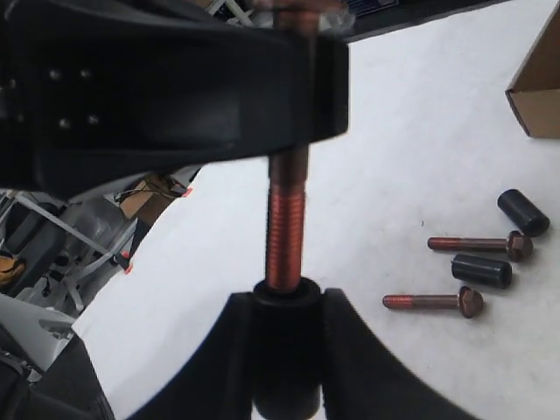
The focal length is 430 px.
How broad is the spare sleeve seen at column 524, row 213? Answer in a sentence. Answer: Side to side, the width of the spare sleeve seen at column 524, row 213 is about 1.9 cm.
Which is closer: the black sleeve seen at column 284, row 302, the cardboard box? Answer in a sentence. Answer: The black sleeve seen at column 284, row 302 and the cardboard box differ in depth, and the closer of them is the black sleeve.
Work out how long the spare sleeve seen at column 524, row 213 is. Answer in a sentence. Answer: The length of the spare sleeve seen at column 524, row 213 is about 3.8 cm.
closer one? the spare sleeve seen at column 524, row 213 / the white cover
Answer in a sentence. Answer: The spare sleeve seen at column 524, row 213 and the white cover differ in depth, and the closer of them is the spare sleeve.
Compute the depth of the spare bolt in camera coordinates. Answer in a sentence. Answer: The z-distance from the camera to the spare bolt is 32.0 cm.
